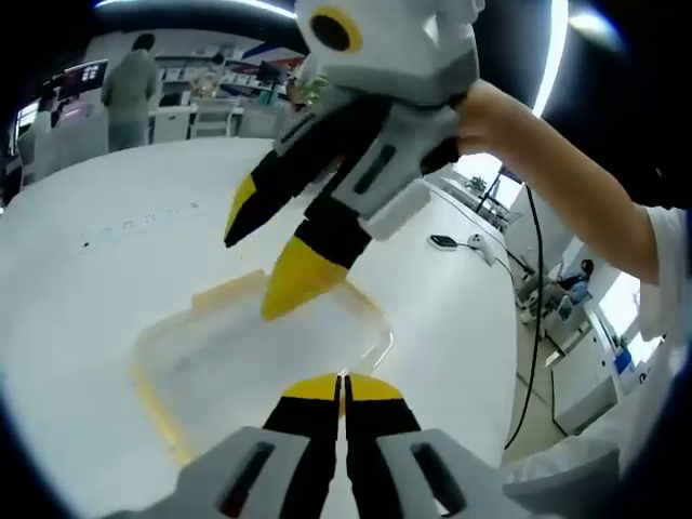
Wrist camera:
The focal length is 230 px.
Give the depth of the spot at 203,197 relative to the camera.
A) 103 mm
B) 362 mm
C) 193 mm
B
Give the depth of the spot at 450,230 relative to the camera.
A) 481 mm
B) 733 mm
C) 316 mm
B
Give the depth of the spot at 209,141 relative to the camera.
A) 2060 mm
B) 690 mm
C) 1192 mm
B
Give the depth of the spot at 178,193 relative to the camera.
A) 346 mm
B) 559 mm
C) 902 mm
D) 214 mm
A
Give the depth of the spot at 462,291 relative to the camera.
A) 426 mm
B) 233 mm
A
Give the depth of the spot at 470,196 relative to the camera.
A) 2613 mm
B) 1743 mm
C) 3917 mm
A
